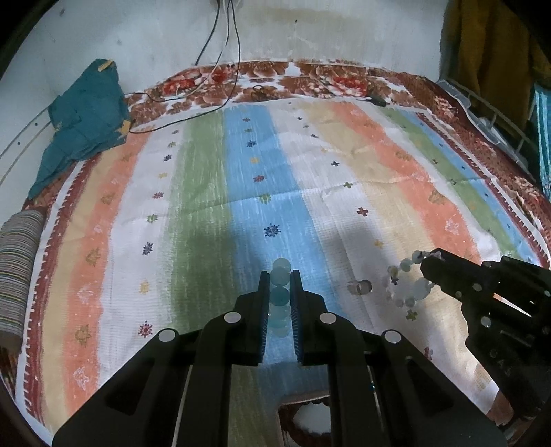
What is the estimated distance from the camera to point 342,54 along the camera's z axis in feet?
2.30

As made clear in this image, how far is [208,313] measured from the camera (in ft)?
0.73

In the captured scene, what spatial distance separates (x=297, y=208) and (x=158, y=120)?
0.55 meters

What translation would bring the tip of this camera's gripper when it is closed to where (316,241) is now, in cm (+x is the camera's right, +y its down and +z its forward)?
(5.1, -1.5, 15.3)

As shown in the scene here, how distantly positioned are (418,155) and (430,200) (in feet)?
0.56

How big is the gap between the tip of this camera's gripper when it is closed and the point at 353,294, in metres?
0.15

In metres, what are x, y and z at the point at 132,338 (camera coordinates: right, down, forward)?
(-0.182, 0.140, 0.189)

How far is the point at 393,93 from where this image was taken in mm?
666

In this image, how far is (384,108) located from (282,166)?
0.53 metres

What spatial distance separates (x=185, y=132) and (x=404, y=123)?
0.66 m

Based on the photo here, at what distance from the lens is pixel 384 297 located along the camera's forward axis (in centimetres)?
23.4

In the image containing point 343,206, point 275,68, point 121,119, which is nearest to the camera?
point 343,206

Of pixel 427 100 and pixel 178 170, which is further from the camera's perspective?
pixel 427 100

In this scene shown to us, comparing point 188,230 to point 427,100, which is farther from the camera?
point 427,100

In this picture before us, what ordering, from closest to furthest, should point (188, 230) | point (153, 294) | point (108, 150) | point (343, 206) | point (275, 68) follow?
point (153, 294)
point (188, 230)
point (343, 206)
point (108, 150)
point (275, 68)

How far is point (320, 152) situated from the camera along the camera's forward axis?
0.41 m

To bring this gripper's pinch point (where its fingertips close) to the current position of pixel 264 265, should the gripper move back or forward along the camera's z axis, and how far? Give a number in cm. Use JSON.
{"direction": "forward", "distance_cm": 13.4}

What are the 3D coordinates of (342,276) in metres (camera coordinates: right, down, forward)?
(0.080, 0.062, 0.254)

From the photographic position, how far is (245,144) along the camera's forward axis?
42.3cm

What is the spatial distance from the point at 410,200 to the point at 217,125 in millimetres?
474

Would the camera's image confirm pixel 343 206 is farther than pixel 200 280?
Yes

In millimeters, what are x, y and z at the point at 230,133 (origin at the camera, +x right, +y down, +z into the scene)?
(-114, -218, 453)

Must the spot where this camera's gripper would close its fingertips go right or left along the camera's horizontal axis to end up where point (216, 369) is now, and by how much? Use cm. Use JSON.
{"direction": "left", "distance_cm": 1.8}

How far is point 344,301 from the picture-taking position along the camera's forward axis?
23.5 cm

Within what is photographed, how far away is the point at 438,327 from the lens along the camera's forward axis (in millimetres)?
193

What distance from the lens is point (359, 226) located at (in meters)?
0.30

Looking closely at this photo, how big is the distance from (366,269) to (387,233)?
2.92 inches
